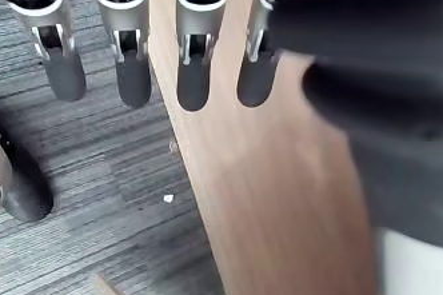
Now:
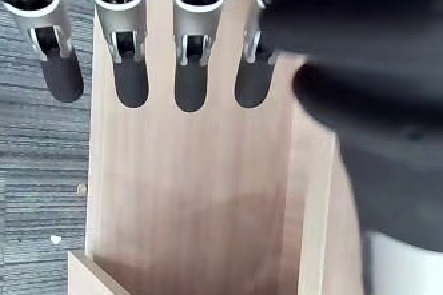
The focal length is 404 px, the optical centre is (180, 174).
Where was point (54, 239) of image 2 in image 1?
[167, 199]
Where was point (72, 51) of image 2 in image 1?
on the gripper
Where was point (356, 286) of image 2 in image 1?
out of view
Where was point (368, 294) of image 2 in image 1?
on the gripper
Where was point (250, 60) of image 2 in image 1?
on the gripper
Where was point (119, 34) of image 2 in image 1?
on the gripper
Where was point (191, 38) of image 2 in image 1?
on the gripper
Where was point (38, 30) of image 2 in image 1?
on the gripper
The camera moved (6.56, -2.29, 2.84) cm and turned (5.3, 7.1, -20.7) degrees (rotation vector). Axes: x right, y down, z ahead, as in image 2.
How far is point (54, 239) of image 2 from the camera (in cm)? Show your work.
Same point in image 1: (167, 199)
Lens distortion: small
Without the rotation = (167, 199) rotated by (-5.3, -7.1, 20.7) degrees = (102, 221)
Disparity in x = 102 − 54 = 48 px
Pixels from centre = 102 − 180 = -78 px
Depth = (focal length × move right − pixels from centre × move ahead) ÷ disparity = (404 × 6.56 − (-78) × 2.84) ÷ 48 = (2650.24 − (-221.52)) ÷ 48 = 2871.76 ÷ 48 = 59.8 cm
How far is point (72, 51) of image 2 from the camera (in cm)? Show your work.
Same point in image 1: it moves with the camera, so can't triangulate
Depth by eye ≈ 16.2 cm
